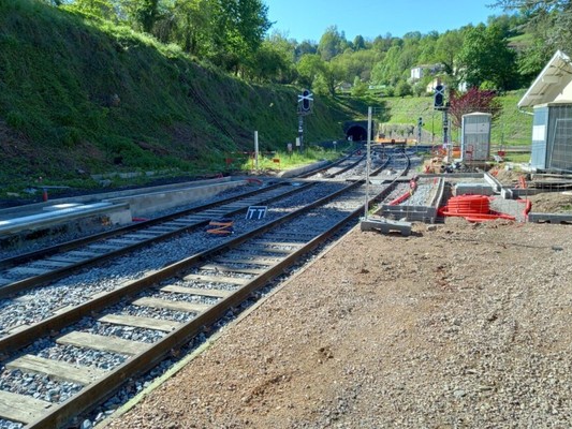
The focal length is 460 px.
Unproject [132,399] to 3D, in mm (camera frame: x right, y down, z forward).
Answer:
(-1183, 1427, 3543)

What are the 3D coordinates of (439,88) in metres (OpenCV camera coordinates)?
(8.11, -6.66, 24.24)

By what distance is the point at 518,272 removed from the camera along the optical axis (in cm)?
615

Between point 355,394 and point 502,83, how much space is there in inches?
3442

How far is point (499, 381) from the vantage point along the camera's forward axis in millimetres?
3463

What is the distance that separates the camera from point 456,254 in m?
7.26

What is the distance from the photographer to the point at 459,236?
28.0ft

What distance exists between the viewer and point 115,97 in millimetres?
22561

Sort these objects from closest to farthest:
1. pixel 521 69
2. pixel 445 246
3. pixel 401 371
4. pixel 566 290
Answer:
1. pixel 401 371
2. pixel 566 290
3. pixel 445 246
4. pixel 521 69

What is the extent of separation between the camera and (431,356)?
391 cm

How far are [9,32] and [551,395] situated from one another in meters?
22.3

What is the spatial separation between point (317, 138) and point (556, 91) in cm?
4059

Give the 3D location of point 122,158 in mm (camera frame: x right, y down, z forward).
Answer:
(-6693, -2312, 18868)

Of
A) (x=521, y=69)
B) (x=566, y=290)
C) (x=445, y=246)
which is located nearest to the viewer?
(x=566, y=290)

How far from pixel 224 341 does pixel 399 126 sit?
74.4 metres

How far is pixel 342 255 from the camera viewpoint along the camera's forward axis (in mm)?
7430

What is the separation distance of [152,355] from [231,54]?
2065 inches

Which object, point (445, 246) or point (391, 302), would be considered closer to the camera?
point (391, 302)

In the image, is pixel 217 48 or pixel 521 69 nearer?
pixel 217 48

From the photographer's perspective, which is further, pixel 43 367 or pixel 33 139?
pixel 33 139

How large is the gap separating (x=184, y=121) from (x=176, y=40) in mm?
18656

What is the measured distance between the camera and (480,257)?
6997 millimetres

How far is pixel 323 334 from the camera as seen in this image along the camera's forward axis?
4569 millimetres
